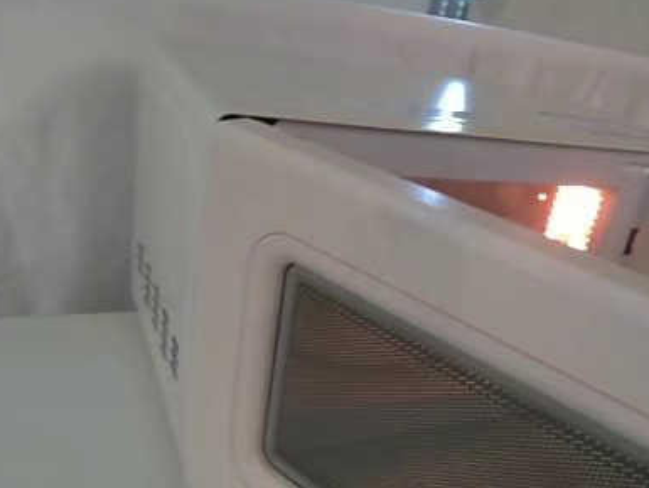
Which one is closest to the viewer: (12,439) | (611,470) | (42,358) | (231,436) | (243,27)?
(611,470)

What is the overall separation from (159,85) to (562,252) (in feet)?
1.148

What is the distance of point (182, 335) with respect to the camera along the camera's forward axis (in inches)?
16.50

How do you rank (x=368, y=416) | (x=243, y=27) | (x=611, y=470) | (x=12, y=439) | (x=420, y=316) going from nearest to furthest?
(x=611, y=470), (x=420, y=316), (x=368, y=416), (x=12, y=439), (x=243, y=27)

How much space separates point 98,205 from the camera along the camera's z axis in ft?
2.228

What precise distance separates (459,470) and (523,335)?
80mm

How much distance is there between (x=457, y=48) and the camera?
2.458 ft

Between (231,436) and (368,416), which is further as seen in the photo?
(231,436)

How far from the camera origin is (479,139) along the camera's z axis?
1.347 ft

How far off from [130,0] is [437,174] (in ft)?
1.212

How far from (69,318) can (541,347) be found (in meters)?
0.508

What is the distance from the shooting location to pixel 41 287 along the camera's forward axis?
27.22 inches

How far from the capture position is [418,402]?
0.298m

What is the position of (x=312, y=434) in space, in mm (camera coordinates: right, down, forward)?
(-6, 101, 350)

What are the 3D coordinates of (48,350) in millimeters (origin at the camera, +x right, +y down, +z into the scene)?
(-232, 91, 589)

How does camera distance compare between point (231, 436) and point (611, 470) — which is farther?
point (231, 436)

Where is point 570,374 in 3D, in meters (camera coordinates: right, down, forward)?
(0.093, 0.049, 0.241)

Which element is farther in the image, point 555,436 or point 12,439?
point 12,439

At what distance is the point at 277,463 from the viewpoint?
0.374 metres

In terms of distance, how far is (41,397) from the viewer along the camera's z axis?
1.730ft

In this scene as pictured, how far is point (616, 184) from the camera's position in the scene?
1.572ft

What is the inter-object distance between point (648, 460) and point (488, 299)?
0.084 m

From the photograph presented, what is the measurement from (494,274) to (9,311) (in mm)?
578
